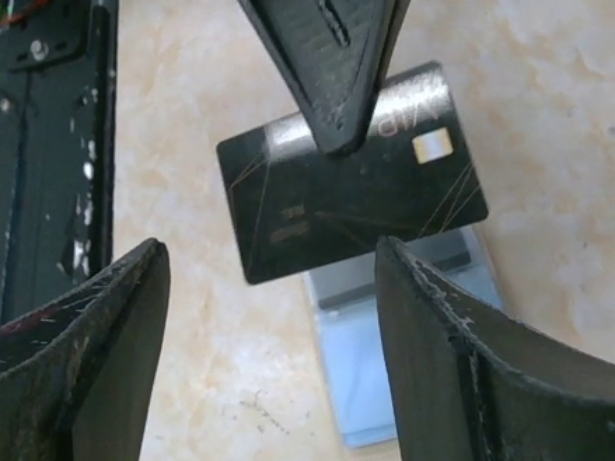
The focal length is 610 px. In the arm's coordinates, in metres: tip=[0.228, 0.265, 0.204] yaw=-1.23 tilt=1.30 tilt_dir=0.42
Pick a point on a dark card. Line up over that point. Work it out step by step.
Dark card: at (318, 202)
Spot straight below the gripper: (378, 352)
Gap right in the image ≈ 0.003 m
Gap up in the image ≈ 0.029 m
Image right, in the arm's axes = (cos(yaw), sin(yaw)) = (cos(-1.23), sin(-1.23)) = (0.334, -0.942)
Image up, in the arm's axes = (-sin(yaw), cos(yaw)) = (0.942, 0.334)
Move = gap right × image right + gap up × image up = 0.003 × (0.334, -0.942) + 0.029 × (0.942, 0.334) = (0.028, 0.007) m
New position = tip + move = (0.228, 0.265) + (0.028, 0.007) = (0.256, 0.272) m
Distance to move = √(0.028² + 0.007²) = 0.029 m
Lined up before moving (within 0.02 m)? 0.029 ≥ 0.02, so no
